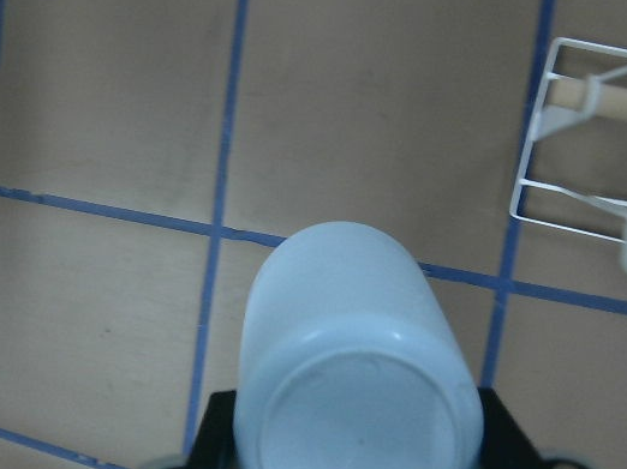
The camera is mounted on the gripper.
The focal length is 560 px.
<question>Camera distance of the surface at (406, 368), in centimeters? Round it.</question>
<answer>13 centimeters, roughly.</answer>
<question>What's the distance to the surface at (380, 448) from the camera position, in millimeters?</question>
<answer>The surface at (380, 448) sits about 131 millimeters away.</answer>
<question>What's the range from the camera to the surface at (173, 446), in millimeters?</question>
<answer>Looks like 535 millimeters.</answer>
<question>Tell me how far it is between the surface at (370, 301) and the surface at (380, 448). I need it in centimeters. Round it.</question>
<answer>~3 centimeters</answer>
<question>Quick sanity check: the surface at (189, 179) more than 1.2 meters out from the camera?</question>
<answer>No.</answer>
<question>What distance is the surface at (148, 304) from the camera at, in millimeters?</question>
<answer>It's about 534 millimeters away.</answer>
